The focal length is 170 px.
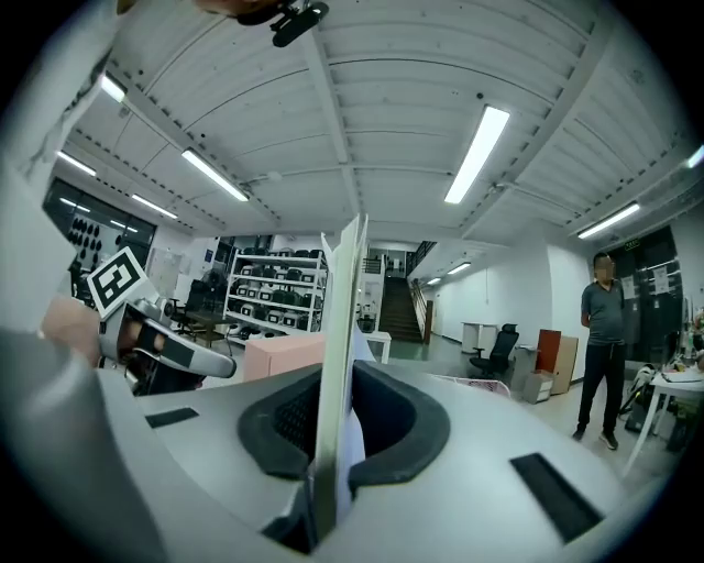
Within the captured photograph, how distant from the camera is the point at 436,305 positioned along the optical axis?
16.135ft

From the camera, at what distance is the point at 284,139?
153.4 centimetres

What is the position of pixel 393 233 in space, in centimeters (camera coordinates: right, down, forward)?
(85.2, -88.5, 315.7)

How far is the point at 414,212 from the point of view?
275.1 centimetres

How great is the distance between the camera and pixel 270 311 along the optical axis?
9.872 ft

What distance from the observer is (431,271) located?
5010mm

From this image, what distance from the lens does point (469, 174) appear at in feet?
4.05

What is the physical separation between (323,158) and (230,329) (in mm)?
3611

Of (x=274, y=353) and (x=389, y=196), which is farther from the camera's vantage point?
(x=389, y=196)

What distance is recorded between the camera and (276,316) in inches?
117.00

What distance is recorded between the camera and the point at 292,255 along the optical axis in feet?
10.30

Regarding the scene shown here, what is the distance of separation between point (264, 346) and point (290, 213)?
142.24 inches

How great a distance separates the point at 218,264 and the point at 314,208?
5145 mm

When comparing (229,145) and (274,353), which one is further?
(229,145)

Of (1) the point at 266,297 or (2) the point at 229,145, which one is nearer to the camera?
(2) the point at 229,145

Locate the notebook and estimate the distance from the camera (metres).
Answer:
(340, 331), 0.089 metres

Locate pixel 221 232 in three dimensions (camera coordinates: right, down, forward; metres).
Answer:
(-3.784, -1.357, 4.103)

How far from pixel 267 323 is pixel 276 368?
307.0 cm
